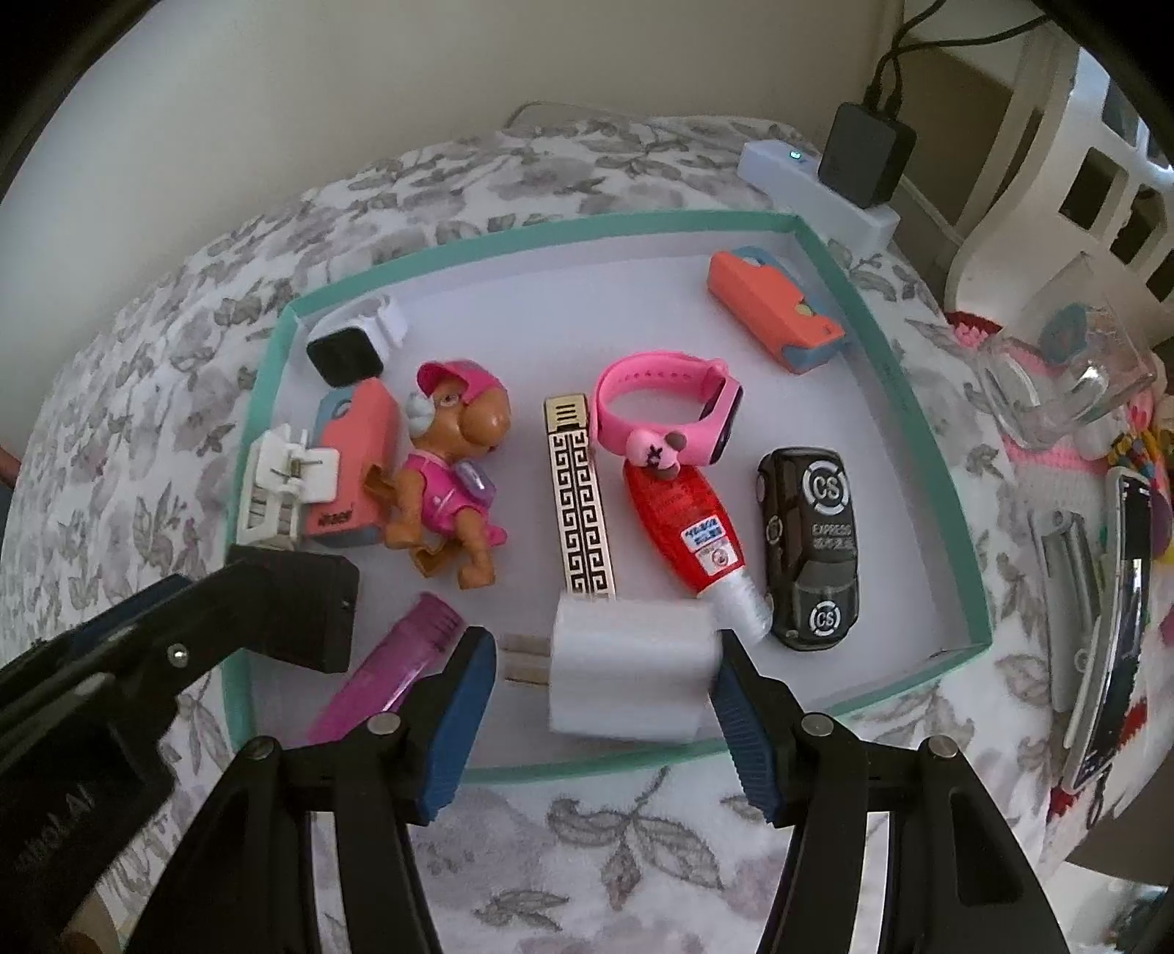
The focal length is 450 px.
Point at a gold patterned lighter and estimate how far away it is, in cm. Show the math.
Location: (572, 465)
Endpoints: (554, 500), (599, 493)
Apparent size = sqrt((599 - 554)^2 + (500 - 493)^2) = 46 px
Real size ≈ 1.5 cm
Distance from the camera = focal length * real size / apparent size = 450 * 1.5 / 46 = 14.7 cm
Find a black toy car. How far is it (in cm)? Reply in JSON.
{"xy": [813, 588], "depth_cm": 13.3}
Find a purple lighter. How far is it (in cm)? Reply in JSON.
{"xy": [430, 627], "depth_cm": 14.4}
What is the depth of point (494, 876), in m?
0.125
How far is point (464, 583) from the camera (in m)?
0.139
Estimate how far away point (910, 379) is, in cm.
18.3
